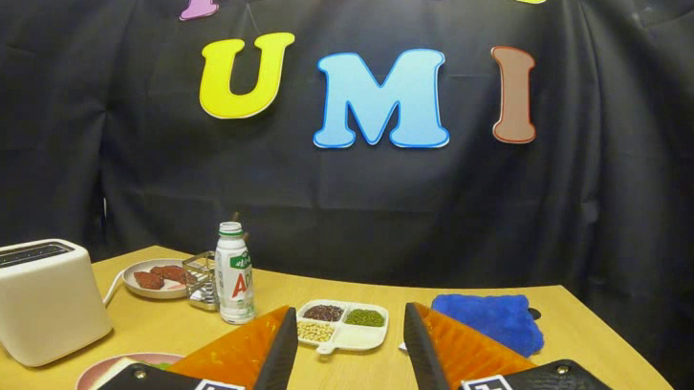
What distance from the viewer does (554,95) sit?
73.8 cm

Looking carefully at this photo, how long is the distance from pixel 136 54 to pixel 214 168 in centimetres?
74.4

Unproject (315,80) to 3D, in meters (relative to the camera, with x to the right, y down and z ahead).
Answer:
(-0.091, -0.378, 0.849)

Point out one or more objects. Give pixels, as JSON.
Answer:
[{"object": "pale bread slice", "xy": [118, 369]}]

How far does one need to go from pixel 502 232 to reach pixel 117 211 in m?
1.327

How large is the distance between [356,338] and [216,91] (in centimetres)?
90.1

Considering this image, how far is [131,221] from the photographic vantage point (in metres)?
0.966

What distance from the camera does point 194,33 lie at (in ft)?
3.025

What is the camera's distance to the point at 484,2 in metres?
0.761

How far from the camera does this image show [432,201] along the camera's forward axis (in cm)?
79.9

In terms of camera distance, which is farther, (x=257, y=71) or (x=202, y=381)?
(x=257, y=71)

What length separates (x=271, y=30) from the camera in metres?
0.876

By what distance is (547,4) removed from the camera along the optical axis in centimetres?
72.0

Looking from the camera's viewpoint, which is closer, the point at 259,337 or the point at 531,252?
the point at 259,337

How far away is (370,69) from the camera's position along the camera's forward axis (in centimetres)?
82.2

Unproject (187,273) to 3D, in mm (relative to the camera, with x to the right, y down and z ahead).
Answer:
(-305, 175, 530)

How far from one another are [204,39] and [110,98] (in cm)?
51.5

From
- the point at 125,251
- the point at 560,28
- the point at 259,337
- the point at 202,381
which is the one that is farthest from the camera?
the point at 125,251
